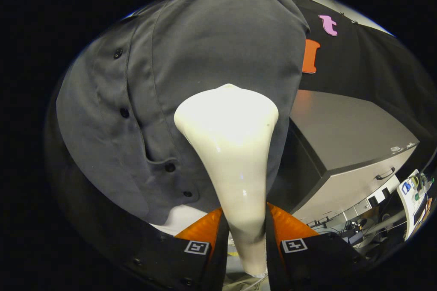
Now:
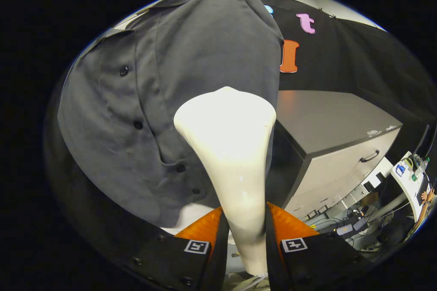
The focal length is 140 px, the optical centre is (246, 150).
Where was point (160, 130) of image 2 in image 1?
[148, 121]
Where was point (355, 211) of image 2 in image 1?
[353, 223]
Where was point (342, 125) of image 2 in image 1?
[364, 136]
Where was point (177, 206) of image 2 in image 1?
[167, 205]
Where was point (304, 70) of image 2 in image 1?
[323, 72]
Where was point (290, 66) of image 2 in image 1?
[309, 66]
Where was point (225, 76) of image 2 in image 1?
[235, 60]
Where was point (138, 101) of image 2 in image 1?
[126, 85]
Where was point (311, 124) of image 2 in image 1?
[332, 131]
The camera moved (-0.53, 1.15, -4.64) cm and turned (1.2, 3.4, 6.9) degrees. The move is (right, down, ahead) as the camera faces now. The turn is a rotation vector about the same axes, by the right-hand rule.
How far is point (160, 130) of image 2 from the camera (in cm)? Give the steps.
Match in image 1: (148, 121)
Lens distortion: too large to triangulate
Depth ≈ 18.2 cm
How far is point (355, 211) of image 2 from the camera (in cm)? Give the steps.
Match in image 1: (353, 223)
Lens distortion: too large to triangulate
Depth ≈ 115.6 cm
